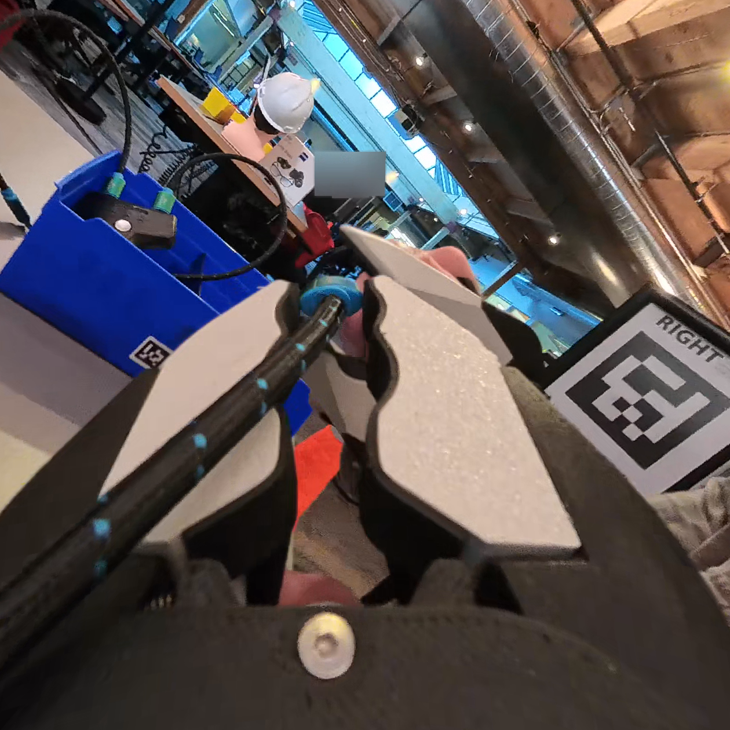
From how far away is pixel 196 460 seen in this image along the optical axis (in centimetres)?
6.8

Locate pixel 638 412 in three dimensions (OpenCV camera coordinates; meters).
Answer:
(0.404, 0.062, 0.747)

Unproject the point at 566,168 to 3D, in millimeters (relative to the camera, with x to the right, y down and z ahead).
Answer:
(1874, -1898, 4408)

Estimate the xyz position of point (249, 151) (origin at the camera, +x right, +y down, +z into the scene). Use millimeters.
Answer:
(-471, -873, 1768)

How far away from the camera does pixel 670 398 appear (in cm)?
73.3

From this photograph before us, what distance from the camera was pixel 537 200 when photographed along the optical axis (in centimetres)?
465.7

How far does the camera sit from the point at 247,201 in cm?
240.6

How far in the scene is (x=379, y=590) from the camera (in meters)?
0.652

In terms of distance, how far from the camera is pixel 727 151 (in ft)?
11.607

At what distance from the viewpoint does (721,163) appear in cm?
350.2

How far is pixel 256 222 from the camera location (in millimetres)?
2473

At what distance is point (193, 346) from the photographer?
0.096 metres

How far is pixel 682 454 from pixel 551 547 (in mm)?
772
